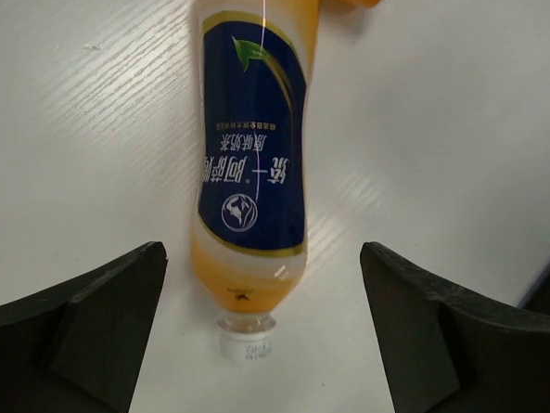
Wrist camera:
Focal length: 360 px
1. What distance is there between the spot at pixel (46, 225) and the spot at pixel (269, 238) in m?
~0.12 m
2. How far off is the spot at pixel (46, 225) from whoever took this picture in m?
Maybe 0.19 m.
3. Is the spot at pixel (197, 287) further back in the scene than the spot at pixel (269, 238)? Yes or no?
yes
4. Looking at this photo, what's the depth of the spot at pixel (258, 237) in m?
0.17 m, roughly.
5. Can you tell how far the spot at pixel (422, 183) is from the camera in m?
About 0.27 m from the camera.
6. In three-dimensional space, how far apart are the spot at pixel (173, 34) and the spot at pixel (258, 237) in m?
They're about 0.13 m apart.
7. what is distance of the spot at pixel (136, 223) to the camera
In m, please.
Its depth is about 0.21 m.
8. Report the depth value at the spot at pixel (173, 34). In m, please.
0.21 m from the camera.
